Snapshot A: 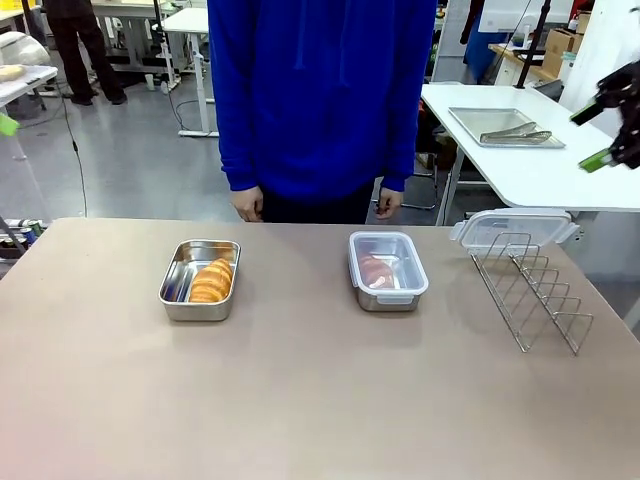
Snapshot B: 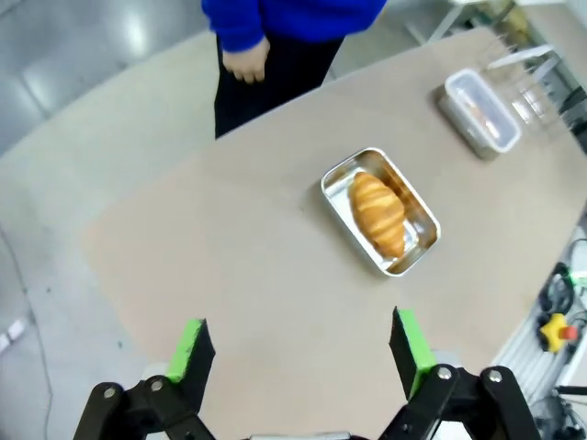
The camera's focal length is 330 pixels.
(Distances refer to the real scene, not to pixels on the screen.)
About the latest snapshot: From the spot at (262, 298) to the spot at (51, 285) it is 1282 mm.
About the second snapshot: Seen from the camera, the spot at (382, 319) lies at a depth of 489 mm.
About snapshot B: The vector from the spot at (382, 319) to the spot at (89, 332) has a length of 1264 mm.
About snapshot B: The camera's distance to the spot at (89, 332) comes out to 1181 mm.
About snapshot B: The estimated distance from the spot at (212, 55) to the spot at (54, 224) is 1196 mm.
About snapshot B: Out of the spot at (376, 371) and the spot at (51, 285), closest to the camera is the spot at (376, 371).
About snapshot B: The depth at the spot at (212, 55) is 1647 mm.
